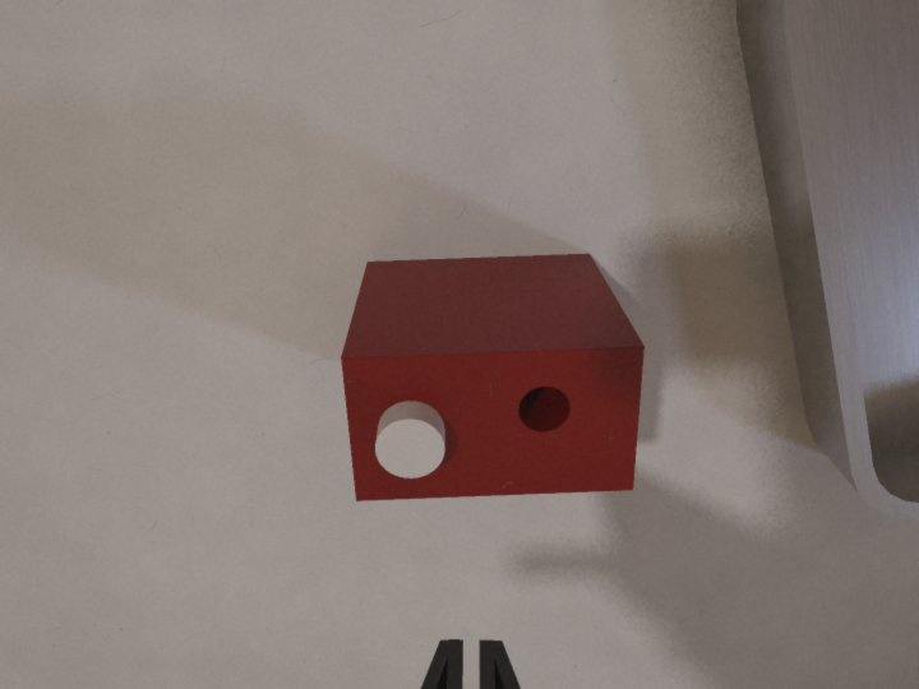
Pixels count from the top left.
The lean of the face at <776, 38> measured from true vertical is 0°.
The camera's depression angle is 65°.
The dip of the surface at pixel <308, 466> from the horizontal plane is 0°.
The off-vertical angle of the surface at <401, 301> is 0°.
